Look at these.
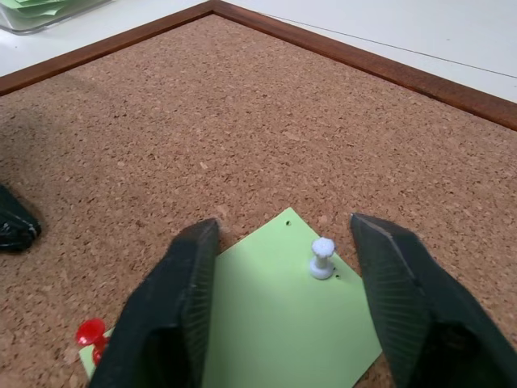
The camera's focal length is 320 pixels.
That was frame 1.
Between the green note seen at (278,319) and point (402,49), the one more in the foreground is the green note seen at (278,319).
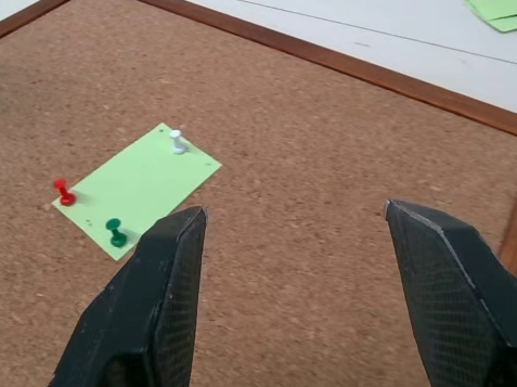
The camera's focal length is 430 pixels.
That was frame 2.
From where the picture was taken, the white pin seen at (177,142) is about 9.1 inches away.
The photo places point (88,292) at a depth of 7.3 inches.
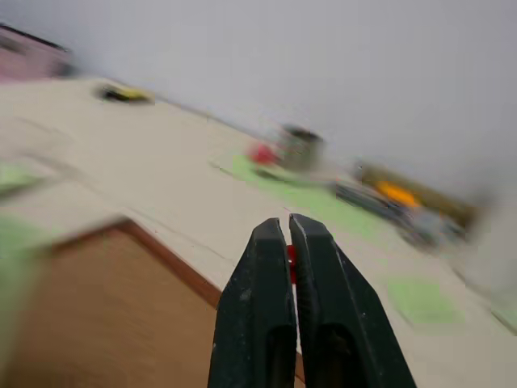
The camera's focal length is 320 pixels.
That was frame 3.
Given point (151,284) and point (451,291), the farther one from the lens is point (451,291).
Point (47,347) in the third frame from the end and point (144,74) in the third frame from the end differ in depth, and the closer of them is point (47,347) in the third frame from the end.
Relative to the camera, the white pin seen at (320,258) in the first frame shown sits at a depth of 3.5 inches.
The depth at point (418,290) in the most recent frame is 15.8 inches.
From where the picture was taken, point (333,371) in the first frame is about 3.1 inches away.
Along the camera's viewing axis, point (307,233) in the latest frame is 3.2 inches out.
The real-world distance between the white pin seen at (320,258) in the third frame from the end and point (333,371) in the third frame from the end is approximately 1.1 inches.
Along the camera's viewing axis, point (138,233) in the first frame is 4.3 inches out.
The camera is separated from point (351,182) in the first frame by 4.8 inches.
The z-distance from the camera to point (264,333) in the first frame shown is 3.4 inches.
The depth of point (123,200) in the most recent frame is 16.5 inches.
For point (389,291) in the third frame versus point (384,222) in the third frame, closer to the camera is point (389,291) in the third frame.
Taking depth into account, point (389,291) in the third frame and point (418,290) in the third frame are 1.9 inches apart.
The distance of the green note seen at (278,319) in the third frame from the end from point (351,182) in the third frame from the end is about 2.3 inches.
